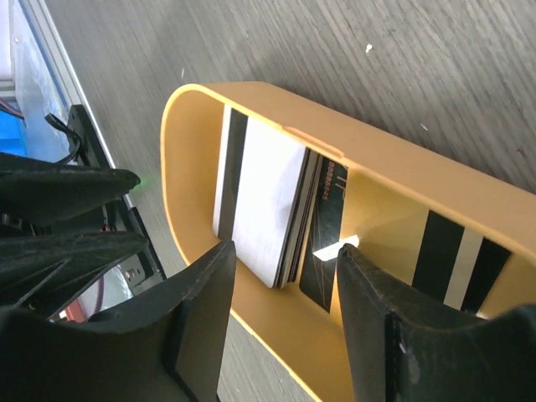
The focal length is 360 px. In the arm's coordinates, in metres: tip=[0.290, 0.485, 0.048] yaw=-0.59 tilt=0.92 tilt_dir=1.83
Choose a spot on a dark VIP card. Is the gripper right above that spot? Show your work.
Dark VIP card: pixel (323, 234)
Spot straight below the gripper: (317, 235)
Offset right in the image ≈ 0.003 m
Offset up in the image ≈ 0.001 m
Image right, in the arm's axes = (cos(yaw), sin(yaw)) = (cos(-0.59), sin(-0.59)) = (0.831, -0.556)
Image up, in the arm's axes = (-sin(yaw), cos(yaw)) = (0.556, 0.831)
Move = offset right · image right + offset up · image up = 0.003 · (0.831, -0.556) + 0.001 · (0.556, 0.831) = (0.003, -0.001) m
New position = tip + move = (0.290, 0.485) + (0.003, -0.001) = (0.293, 0.484) m
Length of the move = √(0.003² + (-0.001)²) = 0.003 m
Lined up (within 0.02 m)? 0.003 < 0.02, so yes
